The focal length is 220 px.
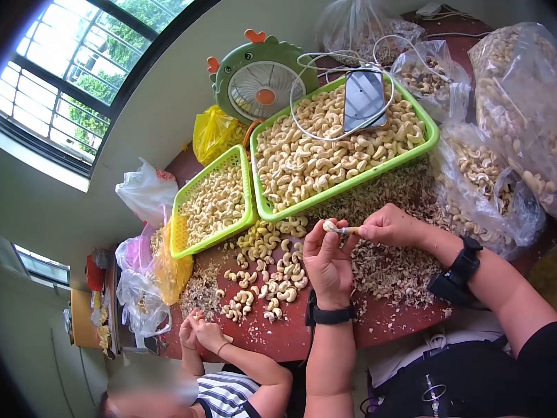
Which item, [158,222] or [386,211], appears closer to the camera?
[386,211]

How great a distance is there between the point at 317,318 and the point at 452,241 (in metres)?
0.234

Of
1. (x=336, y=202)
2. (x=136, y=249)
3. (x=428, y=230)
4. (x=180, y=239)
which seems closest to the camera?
(x=428, y=230)

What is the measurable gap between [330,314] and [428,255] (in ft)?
0.606

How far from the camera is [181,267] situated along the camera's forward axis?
0.595m

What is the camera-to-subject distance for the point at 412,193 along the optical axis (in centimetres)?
30.3

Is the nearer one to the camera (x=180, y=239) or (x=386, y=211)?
(x=386, y=211)

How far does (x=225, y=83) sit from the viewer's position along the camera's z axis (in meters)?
0.436

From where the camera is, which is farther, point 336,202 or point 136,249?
point 136,249

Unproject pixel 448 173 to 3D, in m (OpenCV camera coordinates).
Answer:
(0.252, -0.058, 0.243)

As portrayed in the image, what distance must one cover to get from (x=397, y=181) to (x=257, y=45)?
1.284ft

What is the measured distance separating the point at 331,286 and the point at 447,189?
23.8cm

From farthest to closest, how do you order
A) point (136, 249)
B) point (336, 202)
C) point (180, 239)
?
point (136, 249) → point (180, 239) → point (336, 202)

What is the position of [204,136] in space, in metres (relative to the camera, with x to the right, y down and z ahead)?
(-0.238, -0.232, 0.627)

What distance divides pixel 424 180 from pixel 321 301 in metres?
0.255

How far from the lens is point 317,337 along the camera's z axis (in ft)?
0.958

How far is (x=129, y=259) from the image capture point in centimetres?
80.3

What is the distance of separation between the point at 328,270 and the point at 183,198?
0.558 metres

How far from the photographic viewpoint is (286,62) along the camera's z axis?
0.367 meters

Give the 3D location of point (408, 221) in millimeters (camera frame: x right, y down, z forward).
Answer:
(181, 17, 259)

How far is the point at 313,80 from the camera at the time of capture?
41.7cm

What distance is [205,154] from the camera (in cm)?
64.0

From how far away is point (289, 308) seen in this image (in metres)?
0.398
